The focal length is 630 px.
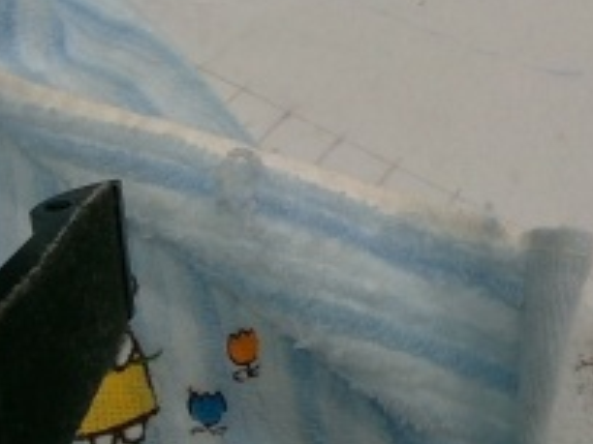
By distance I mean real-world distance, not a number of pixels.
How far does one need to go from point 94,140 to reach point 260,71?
0.089 meters

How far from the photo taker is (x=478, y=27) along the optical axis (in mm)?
217

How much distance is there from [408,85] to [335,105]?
0.025 m

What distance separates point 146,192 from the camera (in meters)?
0.132

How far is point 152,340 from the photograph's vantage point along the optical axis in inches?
6.11

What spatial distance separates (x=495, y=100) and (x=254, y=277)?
0.357ft

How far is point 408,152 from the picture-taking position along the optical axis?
18.6 centimetres

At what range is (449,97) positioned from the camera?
19.8cm

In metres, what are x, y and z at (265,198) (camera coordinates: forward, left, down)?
(0.126, 0.006, -0.005)

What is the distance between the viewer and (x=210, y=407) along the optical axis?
145mm

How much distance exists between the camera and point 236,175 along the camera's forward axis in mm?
125

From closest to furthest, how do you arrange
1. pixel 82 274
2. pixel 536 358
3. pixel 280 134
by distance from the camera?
pixel 82 274, pixel 536 358, pixel 280 134

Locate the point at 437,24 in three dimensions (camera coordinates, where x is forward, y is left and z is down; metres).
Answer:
(0.220, -0.050, -0.070)

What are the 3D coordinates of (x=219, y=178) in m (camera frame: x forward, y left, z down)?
(0.126, 0.015, -0.009)

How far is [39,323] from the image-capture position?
0.074m

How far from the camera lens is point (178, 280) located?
0.163 metres

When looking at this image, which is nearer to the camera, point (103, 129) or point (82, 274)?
point (82, 274)

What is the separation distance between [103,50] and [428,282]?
145mm

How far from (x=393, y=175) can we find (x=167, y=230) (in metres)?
0.074

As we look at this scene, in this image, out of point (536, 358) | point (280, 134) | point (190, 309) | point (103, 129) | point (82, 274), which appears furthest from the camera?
point (280, 134)

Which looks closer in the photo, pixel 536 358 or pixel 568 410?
pixel 536 358

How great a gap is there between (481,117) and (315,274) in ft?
0.313

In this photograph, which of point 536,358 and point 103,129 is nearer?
point 536,358
